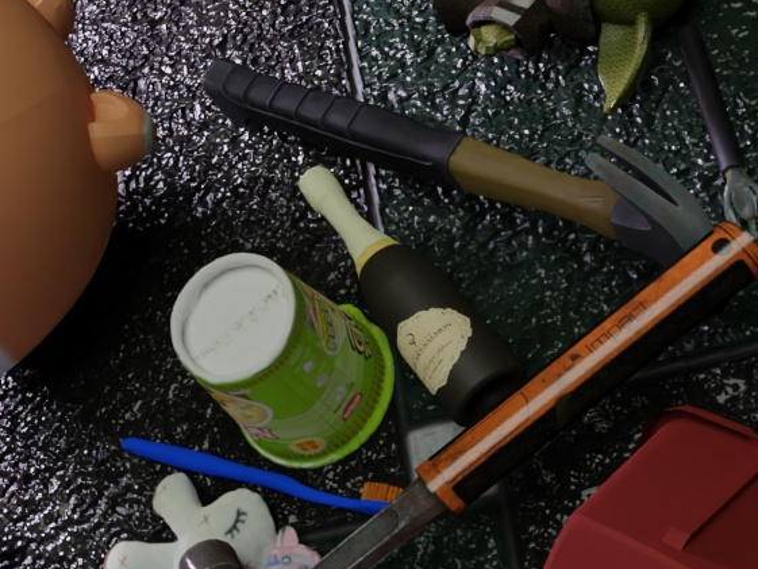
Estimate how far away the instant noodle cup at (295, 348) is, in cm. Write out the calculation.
Edges: (199, 269), (368, 438)
True size ~ 12.7 cm
Size in the image = sqrt((368 - 199)**2 + (438 - 269)**2) = 239 px
Focal length ~ 1240 px
Depth = focal length * true size / size in the image = 1240 * 12.7 / 239 = 65.9 cm
